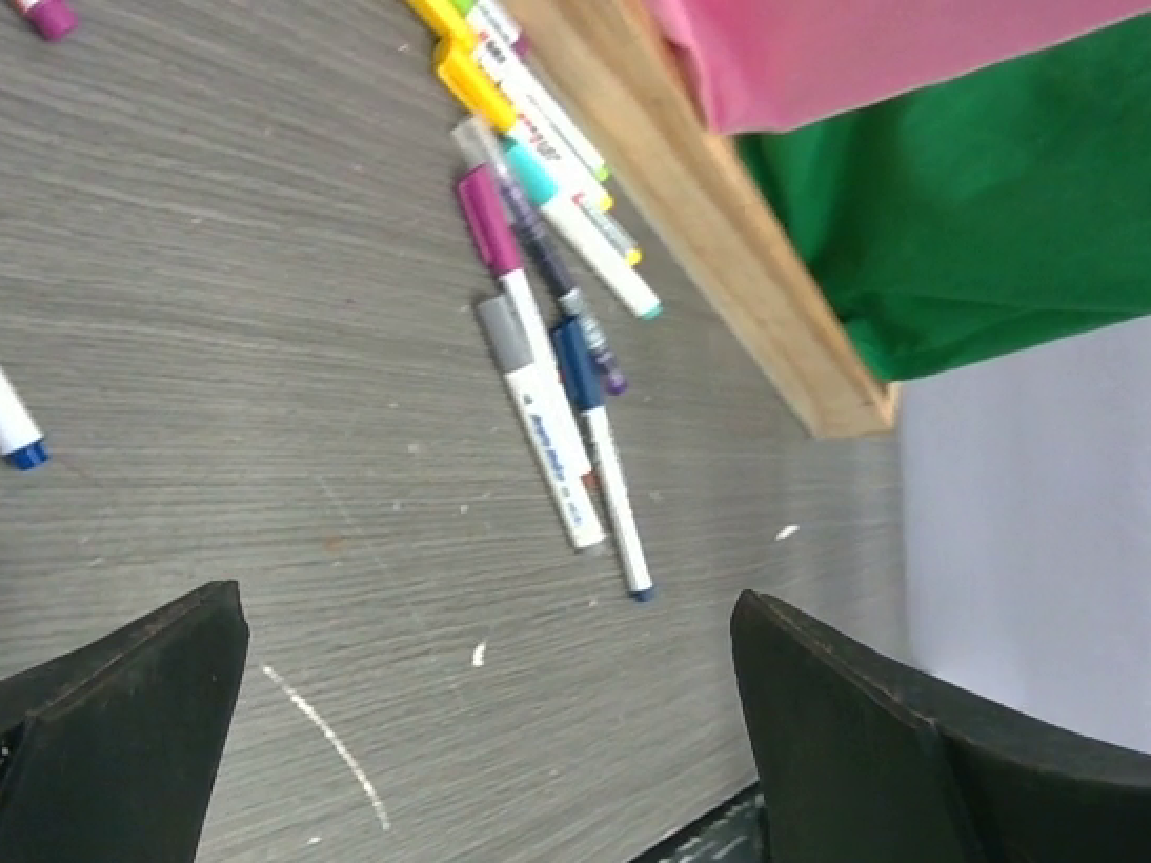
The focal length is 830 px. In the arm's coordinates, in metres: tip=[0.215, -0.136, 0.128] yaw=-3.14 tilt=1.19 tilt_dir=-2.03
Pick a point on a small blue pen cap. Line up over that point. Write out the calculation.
Small blue pen cap: at (533, 179)
Where the gripper would land: (165, 593)
Gap right in the image: about 0.144 m
Gap up in the image: about 0.173 m
Image right, in the arm's axes = (cos(yaw), sin(yaw)) = (cos(-3.14), sin(-3.14)) = (-1.000, -0.002)
Image up, in the arm's axes = (-sin(yaw), cos(yaw)) = (0.002, -1.000)
Move = gap right * image right + gap up * image up = 0.144 * (-1.000, -0.002) + 0.173 * (0.002, -1.000) = (-0.144, -0.173) m
New position = tip + move = (0.215, -0.136) + (-0.144, -0.173) = (0.071, -0.309) m
Length of the move = sqrt((-0.144)^2 + (-0.173)^2) = 0.225 m
Lined up before the move (within 0.02 m)? 0.225 >= 0.02, so no
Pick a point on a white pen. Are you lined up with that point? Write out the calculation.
White pen: at (524, 379)
Where the gripper would land: (165, 593)
Gap right in the image: about 0.142 m
Gap up in the image: about 0.088 m
Image right, in the arm's axes = (cos(yaw), sin(yaw)) = (cos(-3.14), sin(-3.14)) = (-1.000, -0.002)
Image up, in the arm's axes = (-sin(yaw), cos(yaw)) = (0.002, -1.000)
Move = gap right * image right + gap up * image up = 0.142 * (-1.000, -0.002) + 0.088 * (0.002, -1.000) = (-0.142, -0.088) m
New position = tip + move = (0.215, -0.136) + (-0.142, -0.088) = (0.073, -0.224) m
Length of the move = sqrt((-0.142)^2 + (-0.088)^2) = 0.167 m
Lined up (within 0.02 m)? 0.167 >= 0.02, so no
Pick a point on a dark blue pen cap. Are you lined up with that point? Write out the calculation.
Dark blue pen cap: at (571, 348)
Where the gripper would land: (165, 593)
Gap right in the image: about 0.174 m
Gap up in the image: about 0.108 m
Image right, in the arm's axes = (cos(yaw), sin(yaw)) = (cos(-3.14), sin(-3.14)) = (-1.000, -0.002)
Image up, in the arm's axes = (-sin(yaw), cos(yaw)) = (0.002, -1.000)
Move = gap right * image right + gap up * image up = 0.174 * (-1.000, -0.002) + 0.108 * (0.002, -1.000) = (-0.174, -0.108) m
New position = tip + move = (0.215, -0.136) + (-0.174, -0.108) = (0.041, -0.244) m
Length of the move = sqrt((-0.174)^2 + (-0.108)^2) = 0.205 m
Lined up (within 0.02 m)? 0.205 >= 0.02, so no
